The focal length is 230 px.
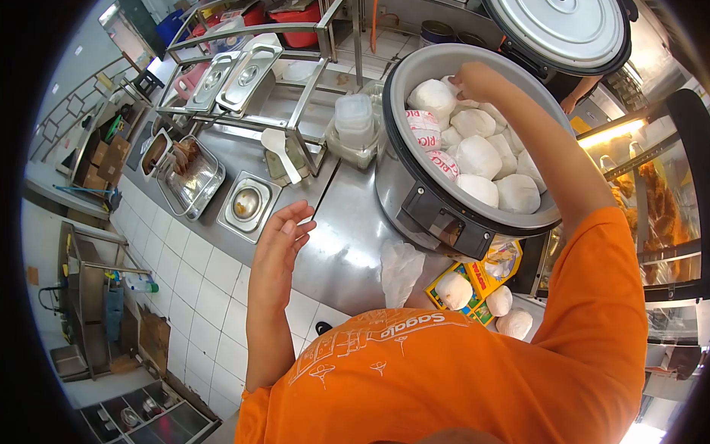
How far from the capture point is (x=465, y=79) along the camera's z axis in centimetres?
29.2

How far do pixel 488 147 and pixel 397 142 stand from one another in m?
0.17

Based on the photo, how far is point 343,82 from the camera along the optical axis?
676 millimetres

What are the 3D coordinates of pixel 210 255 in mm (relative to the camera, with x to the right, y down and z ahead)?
(-1083, 242, 1480)

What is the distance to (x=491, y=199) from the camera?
30.1 centimetres

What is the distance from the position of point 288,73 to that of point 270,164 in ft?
1.20

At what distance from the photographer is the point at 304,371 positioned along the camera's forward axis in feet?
0.71

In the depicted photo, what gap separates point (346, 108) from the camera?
463mm

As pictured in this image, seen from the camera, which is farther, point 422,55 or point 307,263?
point 307,263

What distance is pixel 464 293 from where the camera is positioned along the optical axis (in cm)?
47.4

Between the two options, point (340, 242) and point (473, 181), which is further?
point (340, 242)

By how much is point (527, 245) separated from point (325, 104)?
73.7 cm

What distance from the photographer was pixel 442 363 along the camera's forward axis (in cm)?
17.1

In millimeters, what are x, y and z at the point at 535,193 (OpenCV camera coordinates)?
(298, -49, 299)

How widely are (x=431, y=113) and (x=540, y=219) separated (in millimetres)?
248

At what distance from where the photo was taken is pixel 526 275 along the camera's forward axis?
1.617 ft

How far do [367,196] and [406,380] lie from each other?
1.584 feet

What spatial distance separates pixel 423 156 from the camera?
269 mm

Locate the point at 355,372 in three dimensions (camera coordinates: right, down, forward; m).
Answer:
(-0.003, 0.149, 0.196)

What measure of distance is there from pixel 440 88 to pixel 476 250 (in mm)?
298

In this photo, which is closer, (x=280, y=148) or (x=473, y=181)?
(x=473, y=181)
